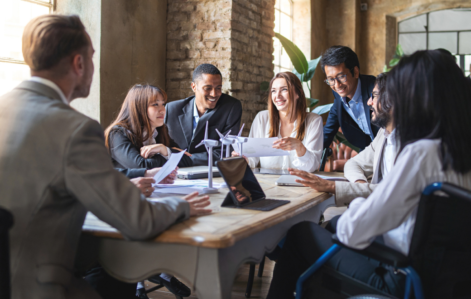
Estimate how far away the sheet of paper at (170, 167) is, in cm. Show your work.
Endpoints: (179, 152), (154, 186)
Actual span ≈ 19.2 cm
Span in pixels = √((179 − 154)² + (186 − 152)²) = 42 px
Focal length ≈ 390 px
Depth = focal length × actual span / span in pixels = 390 × 19.2 / 42 = 178.3 cm
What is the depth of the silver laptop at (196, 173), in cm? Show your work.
Endpoints: (178, 174), (218, 170)
Actual span ≈ 24.9 cm
Span in pixels = √((218 − 178)² + (174 − 170)²) = 40 px
Depth = focal length × actual span / span in pixels = 390 × 24.9 / 40 = 242.8 cm
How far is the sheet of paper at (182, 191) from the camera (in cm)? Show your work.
Endpoints: (153, 191), (218, 190)
Actual span ≈ 31.1 cm
Span in pixels = √((218 − 153)² + (191 − 190)²) = 65 px
Depth = focal length × actual span / span in pixels = 390 × 31.1 / 65 = 186.6 cm
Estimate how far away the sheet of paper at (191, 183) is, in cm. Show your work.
Endpoints: (156, 184), (219, 184)
Actual span ≈ 34.6 cm
Span in pixels = 219 − 156 = 63 px
Depth = focal length × actual span / span in pixels = 390 × 34.6 / 63 = 214.2 cm
